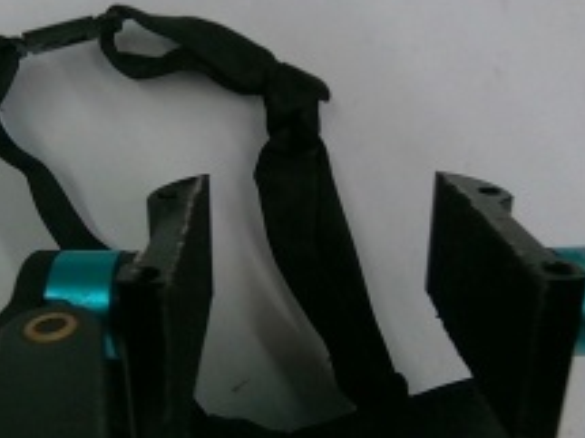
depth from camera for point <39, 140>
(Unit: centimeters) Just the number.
13.5
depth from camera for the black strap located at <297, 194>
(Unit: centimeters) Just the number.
12.7
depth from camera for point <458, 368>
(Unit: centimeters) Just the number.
13.6
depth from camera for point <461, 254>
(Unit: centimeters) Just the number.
9.2
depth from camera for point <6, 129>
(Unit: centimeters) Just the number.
13.4
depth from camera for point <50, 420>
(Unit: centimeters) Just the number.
5.4
